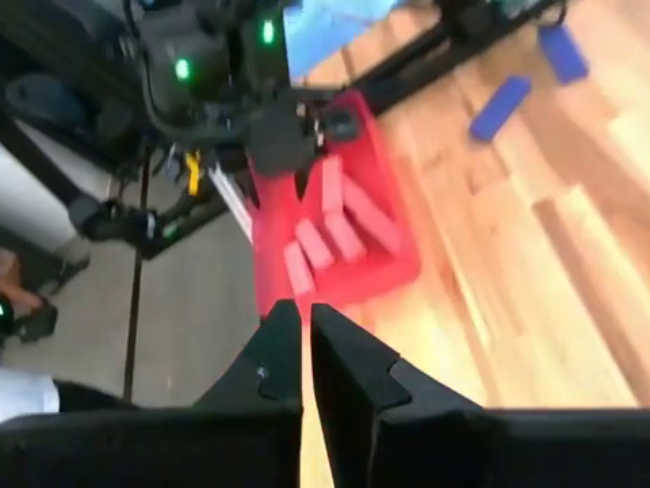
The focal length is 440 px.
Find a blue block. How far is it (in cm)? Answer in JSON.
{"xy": [512, 92], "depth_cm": 47.0}
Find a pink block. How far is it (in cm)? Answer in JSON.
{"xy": [337, 224], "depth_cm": 54.7}
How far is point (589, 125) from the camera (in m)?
0.42
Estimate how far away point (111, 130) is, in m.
2.00
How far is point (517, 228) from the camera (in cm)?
42.2
